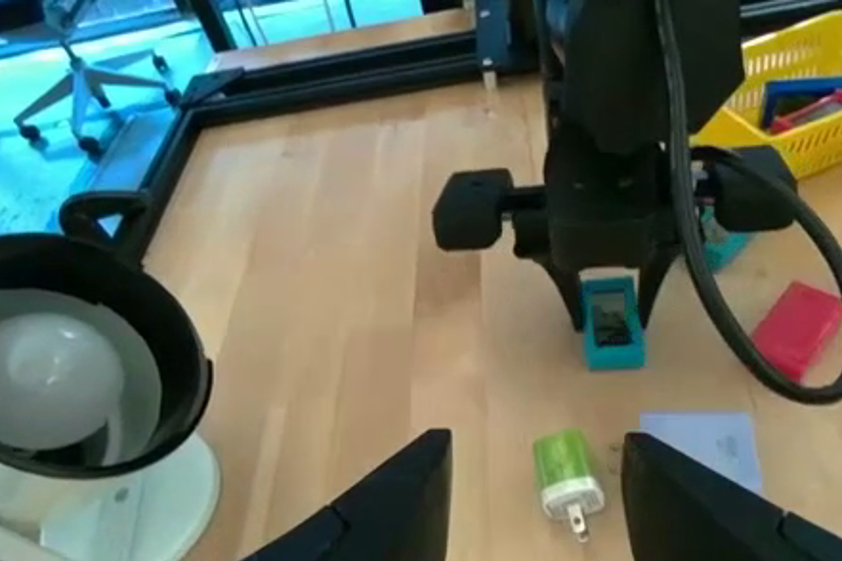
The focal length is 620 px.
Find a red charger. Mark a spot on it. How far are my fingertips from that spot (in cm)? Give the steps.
Where the fingertips would meet: at (534, 458), depth ≈ 11.0 cm
Red charger: at (797, 331), depth ≈ 34.9 cm
Forward = object depth - fingertip depth = 34.9 - 11.0 = 23.9 cm
Right of the fingertips ≈ 17.1 cm
Down from the fingertips ≈ -3.0 cm
Total distance = √(forward² + right² + down²) = √(23.9² + 17.1² + (-3.0)²) = 29.5 cm
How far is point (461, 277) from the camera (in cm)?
44.4
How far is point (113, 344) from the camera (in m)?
0.292
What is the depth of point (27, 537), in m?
0.274
